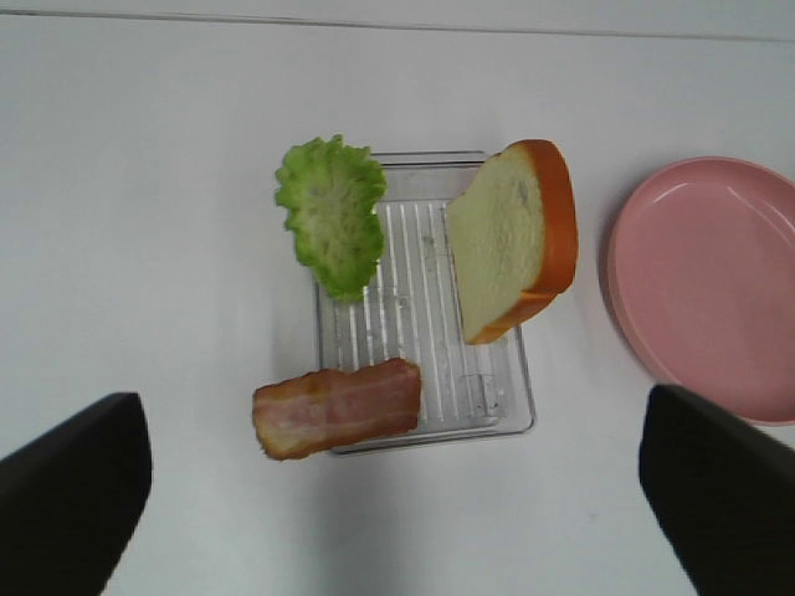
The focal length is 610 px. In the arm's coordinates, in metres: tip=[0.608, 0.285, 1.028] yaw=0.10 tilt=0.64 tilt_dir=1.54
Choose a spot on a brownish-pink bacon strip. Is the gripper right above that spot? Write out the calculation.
Brownish-pink bacon strip: at (327, 409)
Spot straight below the gripper: (342, 439)
Gap right in the picture ≈ -0.010 m
Gap up in the picture ≈ 0.016 m
Picture right, in the arm's axes = (cos(yaw), sin(yaw)) = (cos(0.10), sin(0.10)) = (0.995, 0.100)
Picture up, in the arm's axes = (-sin(yaw), cos(yaw)) = (-0.100, 0.995)
Move = gap right · picture right + gap up · picture up = -0.010 · (0.995, 0.100) + 0.016 · (-0.100, 0.995) = (-0.012, 0.015) m
Target = tip + move = (0.608, 0.285) + (-0.012, 0.015) = (0.596, 0.300) m
Distance to move = √((-0.012)² + 0.015²) = 0.019 m
Lined up (within 0.02 m)? 0.019 < 0.02, so yes
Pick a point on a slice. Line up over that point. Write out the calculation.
Slice: at (512, 226)
Spot straight below the gripper: (342, 439)
Gap right in the picture ≈ 0.093 m
Gap up in the picture ≈ 0.121 m
Picture right, in the arm's axes = (cos(yaw), sin(yaw)) = (cos(0.10), sin(0.10)) = (0.995, 0.100)
Picture up, in the arm's axes = (-sin(yaw), cos(yaw)) = (-0.100, 0.995)
Move = gap right · picture right + gap up · picture up = 0.093 · (0.995, 0.100) + 0.121 · (-0.100, 0.995) = (0.080, 0.130) m
Target = tip + move = (0.608, 0.285) + (0.080, 0.130) = (0.688, 0.415) m
Distance to move = √(0.080² + 0.130²) = 0.153 m
Lined up to begin with (within 0.02 m)? 0.153 ≥ 0.02, so no
